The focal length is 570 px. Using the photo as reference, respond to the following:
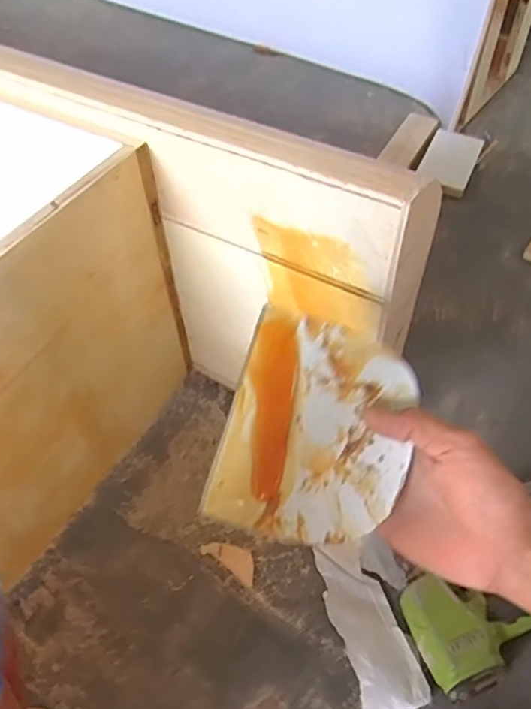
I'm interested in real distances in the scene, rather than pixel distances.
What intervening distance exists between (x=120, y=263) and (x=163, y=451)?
26.3 cm

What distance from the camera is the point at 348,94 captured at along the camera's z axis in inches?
47.31

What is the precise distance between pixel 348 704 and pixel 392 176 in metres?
0.479

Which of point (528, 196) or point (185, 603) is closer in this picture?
point (185, 603)

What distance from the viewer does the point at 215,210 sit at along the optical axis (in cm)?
51.7

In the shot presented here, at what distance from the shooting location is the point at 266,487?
370 millimetres

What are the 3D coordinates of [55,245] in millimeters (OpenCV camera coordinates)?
(-166, -86, 452)

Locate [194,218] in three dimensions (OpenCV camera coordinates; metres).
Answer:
(-0.067, -0.128, 0.542)

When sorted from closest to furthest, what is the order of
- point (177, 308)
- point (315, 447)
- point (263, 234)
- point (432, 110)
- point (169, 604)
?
1. point (315, 447)
2. point (263, 234)
3. point (169, 604)
4. point (177, 308)
5. point (432, 110)

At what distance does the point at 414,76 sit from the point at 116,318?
86.3 cm

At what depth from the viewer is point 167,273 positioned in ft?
2.023

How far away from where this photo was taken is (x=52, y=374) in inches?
20.38

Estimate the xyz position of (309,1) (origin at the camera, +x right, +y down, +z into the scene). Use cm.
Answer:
(9.4, -75.5, 122.9)

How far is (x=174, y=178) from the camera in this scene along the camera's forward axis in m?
0.513

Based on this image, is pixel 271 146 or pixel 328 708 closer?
pixel 271 146

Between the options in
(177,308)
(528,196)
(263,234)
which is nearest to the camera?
(263,234)

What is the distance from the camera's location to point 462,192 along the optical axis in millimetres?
985

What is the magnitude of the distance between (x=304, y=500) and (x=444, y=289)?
1.962 ft

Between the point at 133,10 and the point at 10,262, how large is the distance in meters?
1.388

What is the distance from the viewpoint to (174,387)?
73.9 cm

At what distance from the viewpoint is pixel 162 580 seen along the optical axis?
607 mm

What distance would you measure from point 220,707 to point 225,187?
48.2cm
